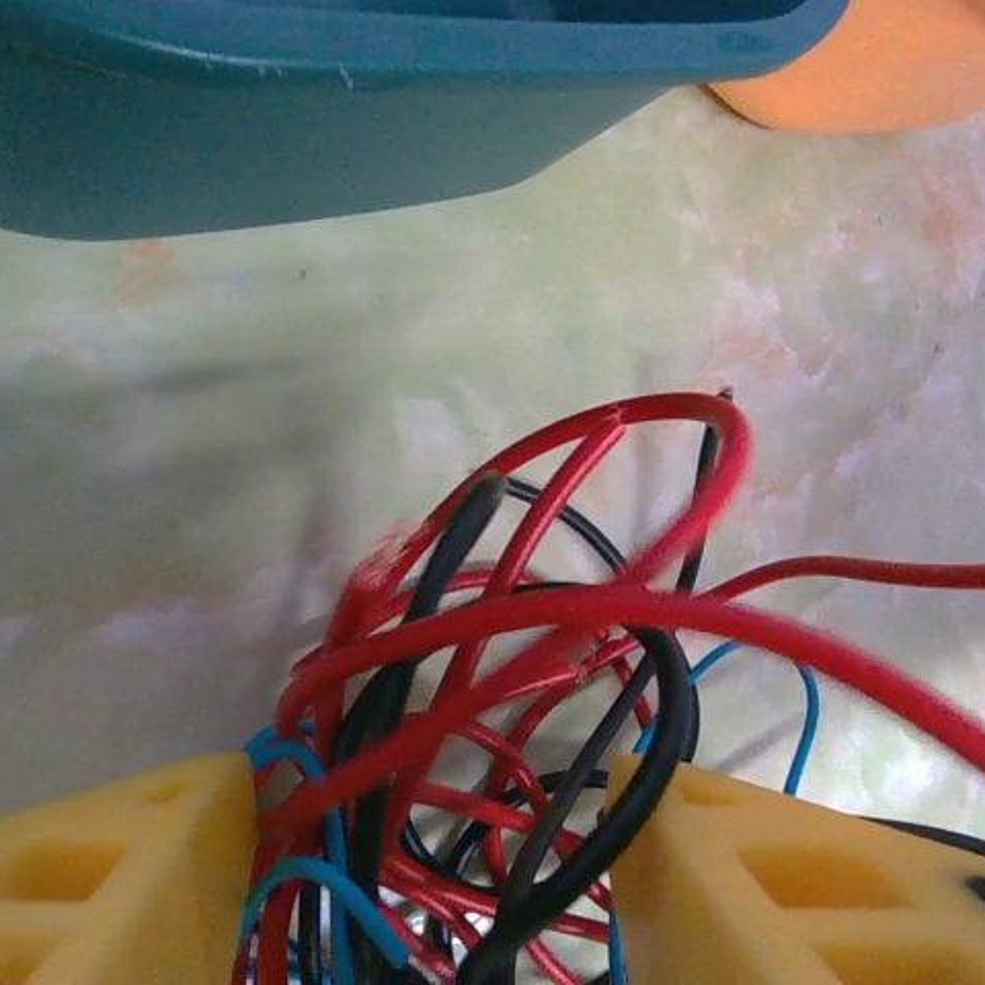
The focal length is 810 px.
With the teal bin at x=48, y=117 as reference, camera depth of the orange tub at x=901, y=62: farther.
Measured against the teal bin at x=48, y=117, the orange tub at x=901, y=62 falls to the right in the image.
